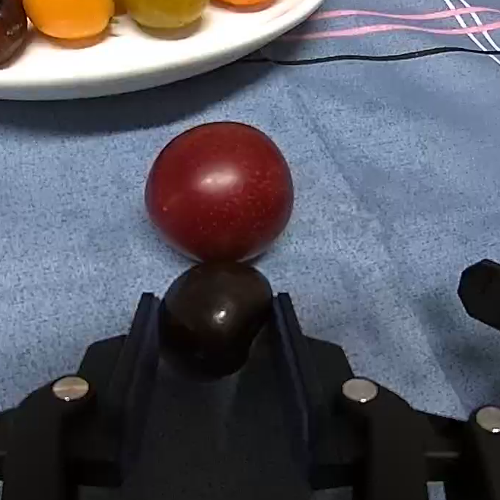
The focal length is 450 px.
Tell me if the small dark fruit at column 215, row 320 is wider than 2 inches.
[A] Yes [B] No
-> B
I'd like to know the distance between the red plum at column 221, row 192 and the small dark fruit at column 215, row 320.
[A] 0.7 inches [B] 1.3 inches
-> B
